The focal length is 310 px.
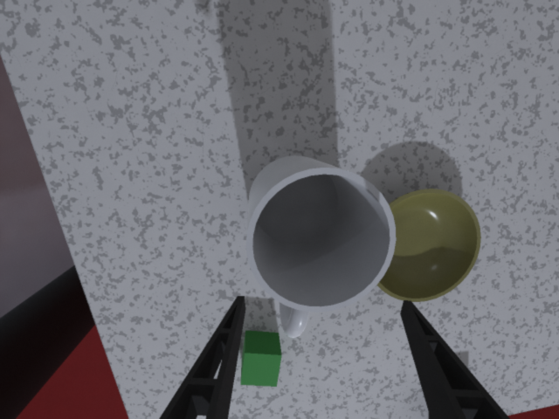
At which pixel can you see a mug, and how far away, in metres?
(316,237), 0.242 metres

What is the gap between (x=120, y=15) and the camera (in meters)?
0.201

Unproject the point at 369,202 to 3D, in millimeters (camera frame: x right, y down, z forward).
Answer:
(47, -4, 161)

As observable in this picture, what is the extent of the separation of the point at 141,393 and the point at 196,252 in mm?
137

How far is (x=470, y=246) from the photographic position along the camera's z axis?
0.236m

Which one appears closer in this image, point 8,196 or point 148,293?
point 148,293

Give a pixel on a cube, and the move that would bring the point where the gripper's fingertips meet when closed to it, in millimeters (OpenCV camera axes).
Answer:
[260, 359], offset (-32, 75, 109)

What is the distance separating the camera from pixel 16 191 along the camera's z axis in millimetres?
513

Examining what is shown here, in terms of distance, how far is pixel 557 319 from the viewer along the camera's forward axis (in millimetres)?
285

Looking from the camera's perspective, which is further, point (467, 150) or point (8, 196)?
point (8, 196)

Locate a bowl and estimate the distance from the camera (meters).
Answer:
[431, 245], 0.253 meters

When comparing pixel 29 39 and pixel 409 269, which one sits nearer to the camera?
pixel 29 39

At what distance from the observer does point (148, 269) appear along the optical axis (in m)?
0.241

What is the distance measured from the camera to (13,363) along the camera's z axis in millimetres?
304

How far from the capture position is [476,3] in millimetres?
218

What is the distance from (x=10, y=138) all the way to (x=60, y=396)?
38.92 inches

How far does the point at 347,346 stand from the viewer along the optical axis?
0.893 ft

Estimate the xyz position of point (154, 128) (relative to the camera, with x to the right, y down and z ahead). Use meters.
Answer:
(-0.088, -0.057, 0.218)

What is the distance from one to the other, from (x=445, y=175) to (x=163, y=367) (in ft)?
0.918

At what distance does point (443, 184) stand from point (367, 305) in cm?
11.8
